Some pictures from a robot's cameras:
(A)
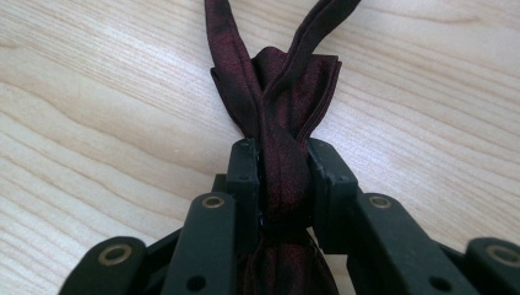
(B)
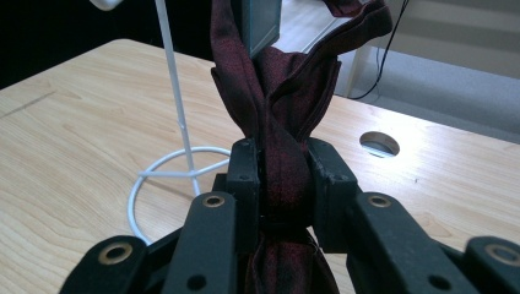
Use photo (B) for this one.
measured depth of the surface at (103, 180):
29.0 cm.
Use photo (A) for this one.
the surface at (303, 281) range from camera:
8.1 cm.
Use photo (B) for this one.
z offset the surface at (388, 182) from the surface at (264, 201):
20.7 cm.
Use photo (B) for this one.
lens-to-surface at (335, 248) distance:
8.1 cm.
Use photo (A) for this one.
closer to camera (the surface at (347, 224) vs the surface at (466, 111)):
The surface at (347, 224).
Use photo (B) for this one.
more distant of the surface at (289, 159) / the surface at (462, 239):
The surface at (462, 239).
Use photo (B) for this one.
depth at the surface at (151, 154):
31.8 cm.
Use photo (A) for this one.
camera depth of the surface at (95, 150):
11.4 cm.
